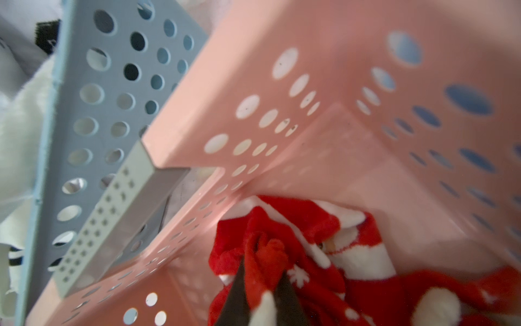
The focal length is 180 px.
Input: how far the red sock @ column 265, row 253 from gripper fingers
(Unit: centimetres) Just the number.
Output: 2.1
